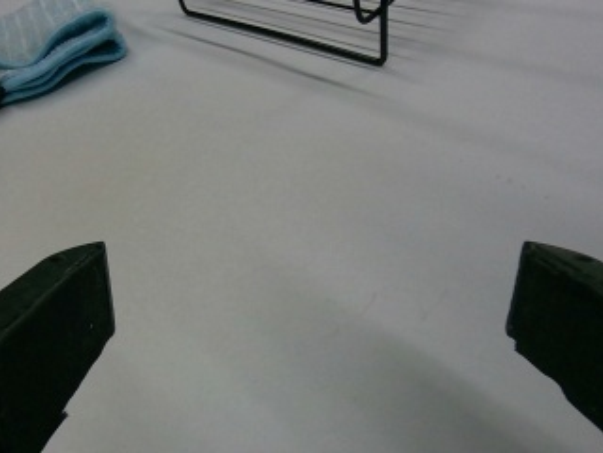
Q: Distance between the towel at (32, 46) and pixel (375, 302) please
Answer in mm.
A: 330 millimeters
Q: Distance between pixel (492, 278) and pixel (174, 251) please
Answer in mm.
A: 131 millimeters
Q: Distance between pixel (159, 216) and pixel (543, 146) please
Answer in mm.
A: 182 millimeters
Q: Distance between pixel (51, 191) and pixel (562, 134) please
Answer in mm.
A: 264 millimeters
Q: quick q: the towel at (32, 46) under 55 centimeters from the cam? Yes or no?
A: yes
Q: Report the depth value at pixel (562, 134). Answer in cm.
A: 19.3 centimeters
